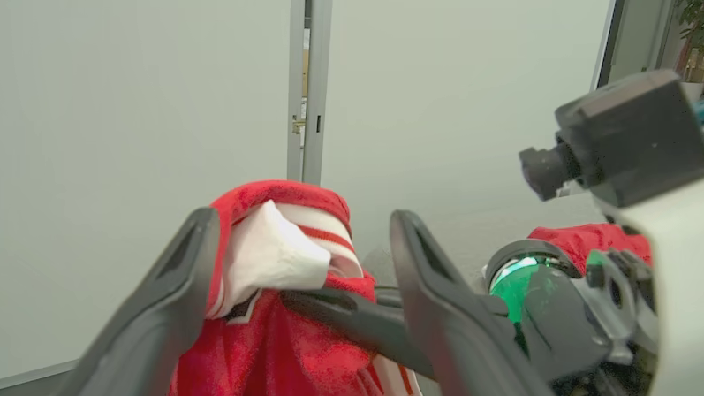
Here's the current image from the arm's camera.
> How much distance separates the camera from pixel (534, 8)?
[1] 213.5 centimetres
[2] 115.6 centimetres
2
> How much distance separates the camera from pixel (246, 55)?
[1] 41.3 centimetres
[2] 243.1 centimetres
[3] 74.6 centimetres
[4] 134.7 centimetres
3
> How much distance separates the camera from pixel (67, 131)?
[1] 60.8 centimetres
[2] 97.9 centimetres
1
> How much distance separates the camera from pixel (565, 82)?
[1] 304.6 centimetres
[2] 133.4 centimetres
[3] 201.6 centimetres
2
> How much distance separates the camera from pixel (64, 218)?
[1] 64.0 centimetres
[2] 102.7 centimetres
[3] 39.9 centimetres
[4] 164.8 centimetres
1
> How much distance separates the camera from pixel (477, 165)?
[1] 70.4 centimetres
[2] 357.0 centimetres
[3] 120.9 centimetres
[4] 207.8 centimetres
3
